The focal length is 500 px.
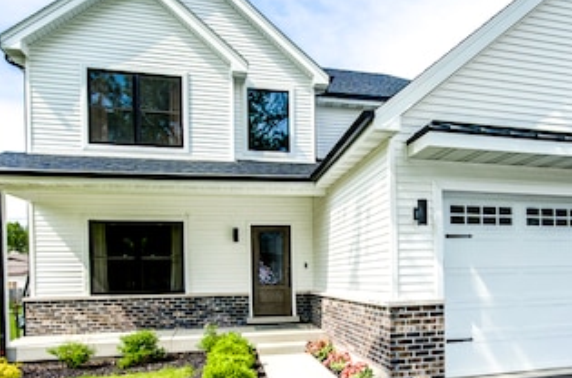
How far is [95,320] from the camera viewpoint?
11127mm

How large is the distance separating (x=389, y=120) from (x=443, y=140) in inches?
32.6

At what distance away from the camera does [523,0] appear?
7092mm

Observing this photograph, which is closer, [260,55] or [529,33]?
[529,33]

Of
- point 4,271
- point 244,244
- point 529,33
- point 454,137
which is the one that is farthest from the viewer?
point 244,244

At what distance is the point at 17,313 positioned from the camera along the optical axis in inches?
477

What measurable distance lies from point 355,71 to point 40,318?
38.3 feet

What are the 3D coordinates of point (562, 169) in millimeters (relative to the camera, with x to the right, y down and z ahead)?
(4237, -304, 7005)

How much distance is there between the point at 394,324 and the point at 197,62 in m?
8.29

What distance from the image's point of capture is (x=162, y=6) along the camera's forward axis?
12.3m

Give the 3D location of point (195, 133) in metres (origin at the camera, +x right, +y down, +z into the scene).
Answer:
(-1.95, -1.24, 12.08)

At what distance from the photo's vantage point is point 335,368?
7.59 metres

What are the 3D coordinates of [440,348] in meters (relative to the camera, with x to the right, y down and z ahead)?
(2.14, 2.20, 6.48)

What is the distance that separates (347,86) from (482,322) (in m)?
8.94

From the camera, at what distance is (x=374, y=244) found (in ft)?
23.8

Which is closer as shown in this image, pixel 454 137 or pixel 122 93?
pixel 454 137

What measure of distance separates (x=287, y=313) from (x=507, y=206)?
6.11 meters

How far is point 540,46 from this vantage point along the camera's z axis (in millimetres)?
7276

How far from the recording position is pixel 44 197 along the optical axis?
36.9ft

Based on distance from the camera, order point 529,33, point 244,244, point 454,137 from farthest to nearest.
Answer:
point 244,244, point 529,33, point 454,137

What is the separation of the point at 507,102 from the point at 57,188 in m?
8.54

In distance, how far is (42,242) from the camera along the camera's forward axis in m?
11.2

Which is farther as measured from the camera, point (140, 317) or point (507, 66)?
point (140, 317)
